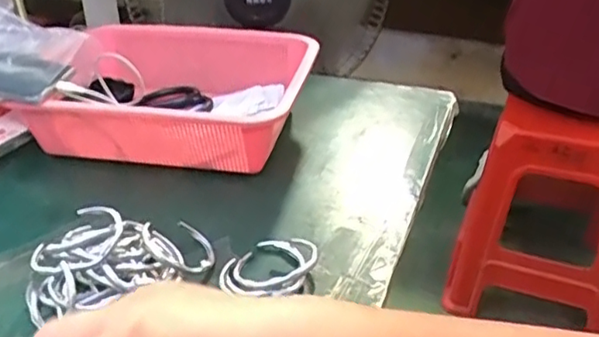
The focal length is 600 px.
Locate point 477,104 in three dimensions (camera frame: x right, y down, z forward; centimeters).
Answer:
(63.3, -22.8, 214.9)

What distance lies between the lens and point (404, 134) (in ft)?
2.150

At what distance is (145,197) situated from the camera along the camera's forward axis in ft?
1.824

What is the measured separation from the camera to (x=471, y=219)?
1438mm

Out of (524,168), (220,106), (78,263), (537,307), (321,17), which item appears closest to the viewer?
(78,263)

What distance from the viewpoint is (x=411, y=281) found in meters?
1.504

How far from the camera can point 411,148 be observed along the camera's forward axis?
633mm

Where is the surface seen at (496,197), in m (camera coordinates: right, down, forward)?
(0.435, 0.063, 1.339)

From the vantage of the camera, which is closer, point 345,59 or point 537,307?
point 345,59

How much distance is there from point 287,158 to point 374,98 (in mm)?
160

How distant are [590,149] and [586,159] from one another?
22 millimetres

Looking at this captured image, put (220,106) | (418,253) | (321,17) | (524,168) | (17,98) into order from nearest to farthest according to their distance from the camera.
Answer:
1. (17,98)
2. (220,106)
3. (321,17)
4. (524,168)
5. (418,253)

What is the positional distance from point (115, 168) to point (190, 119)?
0.354 ft

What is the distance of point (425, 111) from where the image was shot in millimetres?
702

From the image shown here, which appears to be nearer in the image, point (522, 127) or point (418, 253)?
point (522, 127)

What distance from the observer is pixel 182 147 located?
576mm

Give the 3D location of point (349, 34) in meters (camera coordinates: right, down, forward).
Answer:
(0.080, -0.215, 0.967)

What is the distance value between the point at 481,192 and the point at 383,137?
77.2cm

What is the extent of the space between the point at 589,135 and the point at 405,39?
2.487ft

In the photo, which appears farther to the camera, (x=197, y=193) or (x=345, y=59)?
(x=345, y=59)

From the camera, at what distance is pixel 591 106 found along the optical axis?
3.911 feet

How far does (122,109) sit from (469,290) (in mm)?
1076

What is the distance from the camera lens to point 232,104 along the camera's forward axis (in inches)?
27.01
